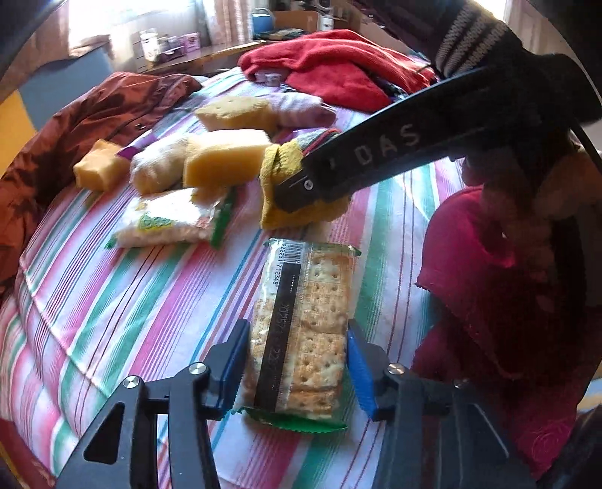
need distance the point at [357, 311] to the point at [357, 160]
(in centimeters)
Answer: The 3D distance between the point at [357, 311] and the point at [357, 160] comes to 8.9 centimetres.
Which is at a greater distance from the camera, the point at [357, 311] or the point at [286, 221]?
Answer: Between the point at [357, 311] and the point at [286, 221], the more distant from the lens is the point at [286, 221].
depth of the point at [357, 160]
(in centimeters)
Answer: The camera is separated from the point at [357, 160] by 7.8 centimetres.
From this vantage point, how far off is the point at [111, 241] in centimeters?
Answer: The estimated depth of the point at [111, 241] from the camera is 15.9 centimetres.
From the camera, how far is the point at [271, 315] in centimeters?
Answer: The point at [271, 315] lies at roughly 10.8 centimetres from the camera.
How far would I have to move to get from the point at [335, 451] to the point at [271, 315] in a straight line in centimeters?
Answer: The straight-line distance between the point at [335, 451] and the point at [271, 315] is 8.4 centimetres.
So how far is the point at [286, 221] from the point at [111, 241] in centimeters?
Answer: The point at [286, 221] and the point at [111, 241] are 16.0 centimetres apart.
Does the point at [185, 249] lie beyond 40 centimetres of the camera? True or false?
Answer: False
